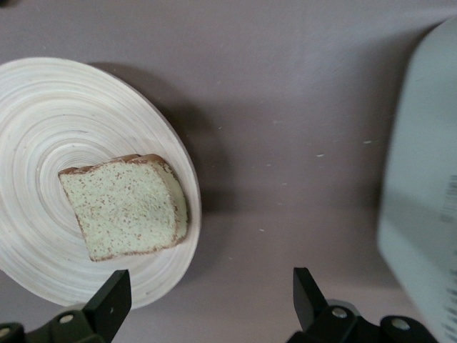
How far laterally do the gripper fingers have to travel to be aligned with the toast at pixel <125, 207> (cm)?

10.5cm left

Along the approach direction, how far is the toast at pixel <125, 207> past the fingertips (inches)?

5.8in

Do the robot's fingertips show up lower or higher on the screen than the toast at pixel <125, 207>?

lower

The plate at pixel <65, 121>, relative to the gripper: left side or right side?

left

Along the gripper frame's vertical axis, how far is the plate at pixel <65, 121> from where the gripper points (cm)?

9.9cm up

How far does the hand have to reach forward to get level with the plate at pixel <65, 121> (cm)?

15.6cm

